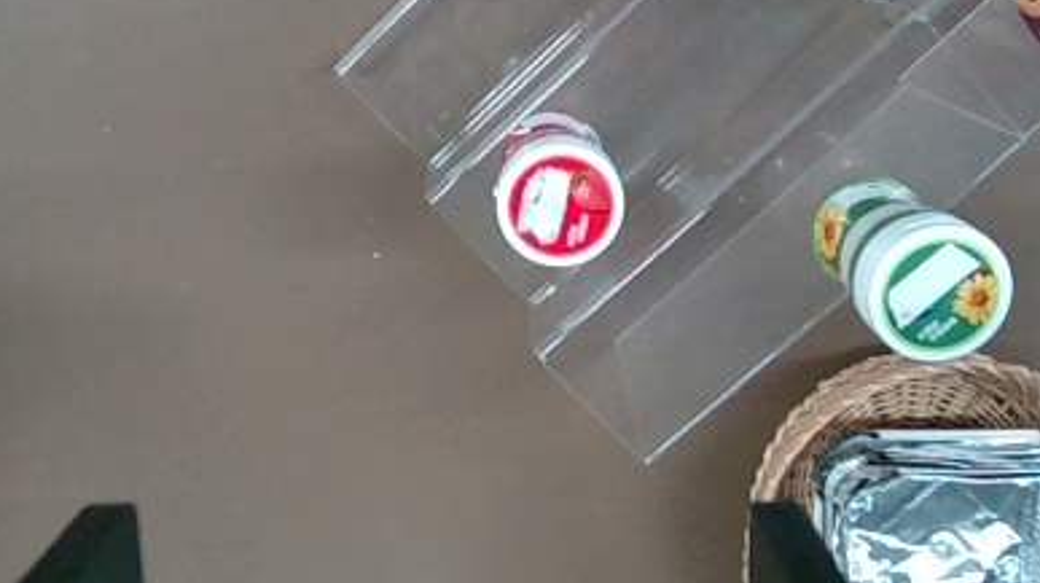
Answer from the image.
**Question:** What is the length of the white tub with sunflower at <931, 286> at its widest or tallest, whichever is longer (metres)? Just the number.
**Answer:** 0.083

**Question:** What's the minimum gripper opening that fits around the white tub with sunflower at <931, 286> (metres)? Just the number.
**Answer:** 0.047

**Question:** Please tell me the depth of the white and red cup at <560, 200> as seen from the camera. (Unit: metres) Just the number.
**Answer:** 0.412

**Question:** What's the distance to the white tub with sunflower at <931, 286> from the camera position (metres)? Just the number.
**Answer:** 0.377

